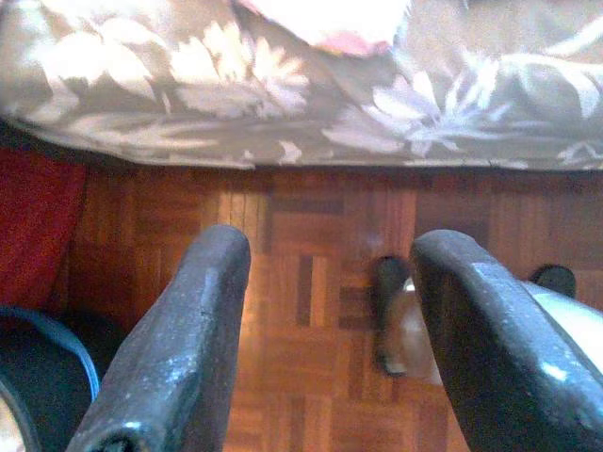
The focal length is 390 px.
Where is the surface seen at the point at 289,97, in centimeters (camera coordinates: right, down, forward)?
(-1.4, -10.5, 30.8)

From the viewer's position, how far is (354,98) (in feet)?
1.006

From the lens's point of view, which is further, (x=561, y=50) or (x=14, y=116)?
(x=14, y=116)

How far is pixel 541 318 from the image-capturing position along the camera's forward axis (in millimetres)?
61

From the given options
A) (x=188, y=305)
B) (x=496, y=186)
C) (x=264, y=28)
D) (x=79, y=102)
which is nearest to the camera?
(x=188, y=305)

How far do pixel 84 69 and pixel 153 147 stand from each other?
0.488ft

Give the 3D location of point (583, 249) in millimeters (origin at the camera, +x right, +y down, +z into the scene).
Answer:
(476, 40, 646)

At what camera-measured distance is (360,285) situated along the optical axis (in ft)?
2.202

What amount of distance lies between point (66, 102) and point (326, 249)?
0.448 m

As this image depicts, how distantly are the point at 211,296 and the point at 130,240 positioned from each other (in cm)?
71.1

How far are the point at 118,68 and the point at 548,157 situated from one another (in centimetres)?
44.5

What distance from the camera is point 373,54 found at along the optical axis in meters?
0.258

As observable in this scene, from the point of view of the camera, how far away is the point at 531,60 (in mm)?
266

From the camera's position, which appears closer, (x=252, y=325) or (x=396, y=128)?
(x=396, y=128)

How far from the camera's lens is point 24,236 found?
0.565 meters

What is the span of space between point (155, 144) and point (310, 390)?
505 mm

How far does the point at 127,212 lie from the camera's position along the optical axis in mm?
700

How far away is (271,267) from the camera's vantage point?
2.227 feet

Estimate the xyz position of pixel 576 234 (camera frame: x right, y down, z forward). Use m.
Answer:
(0.462, 0.014, 0.644)

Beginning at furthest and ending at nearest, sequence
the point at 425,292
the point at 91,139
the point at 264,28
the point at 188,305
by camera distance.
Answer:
the point at 91,139
the point at 264,28
the point at 425,292
the point at 188,305

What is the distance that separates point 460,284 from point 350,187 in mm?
588

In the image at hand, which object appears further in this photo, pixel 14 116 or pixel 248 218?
pixel 248 218

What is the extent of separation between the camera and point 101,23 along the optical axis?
271mm
